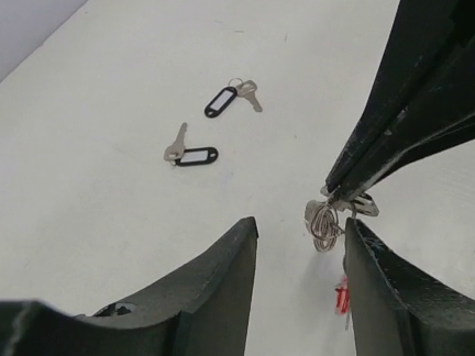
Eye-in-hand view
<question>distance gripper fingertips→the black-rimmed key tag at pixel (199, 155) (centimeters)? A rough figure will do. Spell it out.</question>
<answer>thirty-three centimetres</answer>
